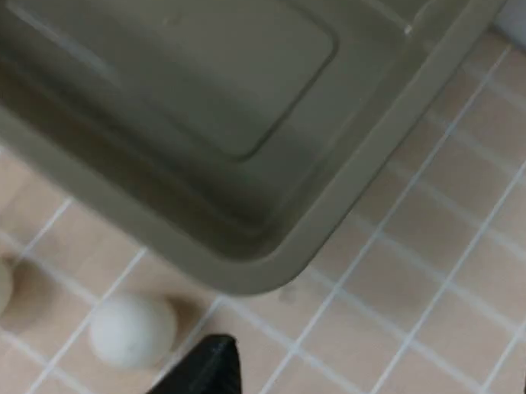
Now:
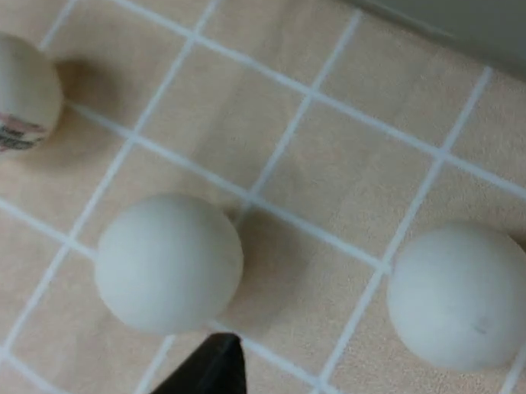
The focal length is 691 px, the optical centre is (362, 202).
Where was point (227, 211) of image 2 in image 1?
[7, 259]
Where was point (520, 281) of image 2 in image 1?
[158, 328]
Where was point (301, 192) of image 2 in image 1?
[58, 253]
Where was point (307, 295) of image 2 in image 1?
[50, 314]
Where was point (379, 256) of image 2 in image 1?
[99, 297]
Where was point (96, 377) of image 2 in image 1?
out of view
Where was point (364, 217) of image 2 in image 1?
[94, 274]
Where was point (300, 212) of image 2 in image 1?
[55, 265]
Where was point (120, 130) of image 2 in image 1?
out of view
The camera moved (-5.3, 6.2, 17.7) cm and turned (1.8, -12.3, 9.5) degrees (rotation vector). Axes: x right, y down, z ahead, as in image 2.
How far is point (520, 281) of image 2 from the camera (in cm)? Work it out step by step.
In image 1: (158, 328)
Lens distortion: small
Without the rotation = (158, 328) rotated by (-1.8, 12.3, -9.5) degrees = (335, 365)
Parallax in x = 335 - 520 = -185 px
Pixels from centre = 335 - 362 = -27 px
Depth = (focal length · move right - pixels from centre · move ahead) / parallax = (691 · (-5.3) - (-27) · 17.7) / (-185) = (-3662.3 - (-477.9)) / (-185) = -3184.4 / (-185) = 17.2 cm
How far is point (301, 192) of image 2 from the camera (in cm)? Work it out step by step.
In image 1: (58, 253)
Lens distortion: small
Without the rotation = (58, 253) rotated by (-1.8, 12.3, -9.5) degrees = (234, 306)
Parallax in y = 306 - 192 = 114 px
Pixels from centre = 306 - 202 = 104 px
Depth = (focal length · move down - pixels from centre · move ahead) / parallax = (691 · 6.2 - 104 · 17.7) / 114 = (4284.2 - 1840.8) / 114 = 2443.4 / 114 = 21.4 cm
